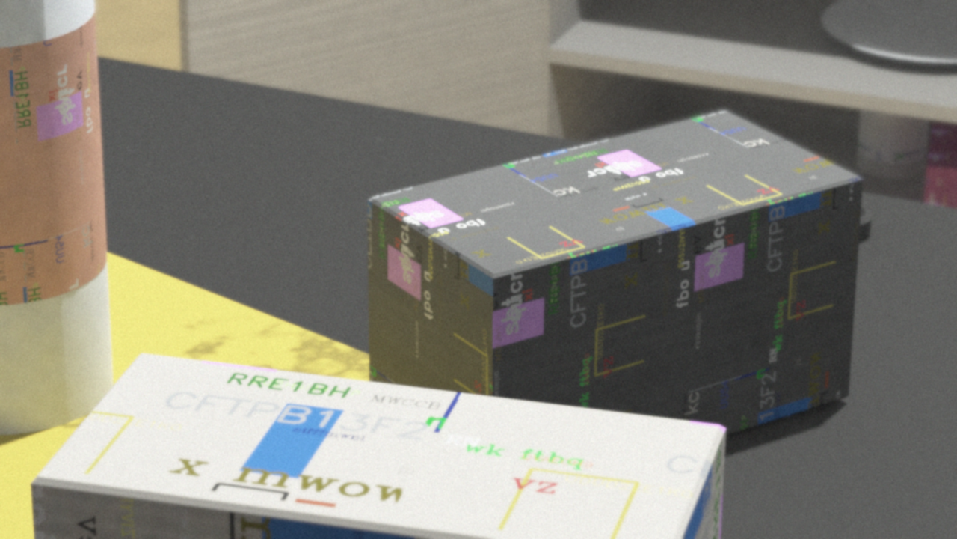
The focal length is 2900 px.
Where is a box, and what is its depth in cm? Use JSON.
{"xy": [626, 277], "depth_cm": 77.6}
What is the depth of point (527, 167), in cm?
81.8
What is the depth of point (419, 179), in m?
0.995
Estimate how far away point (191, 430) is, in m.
0.392
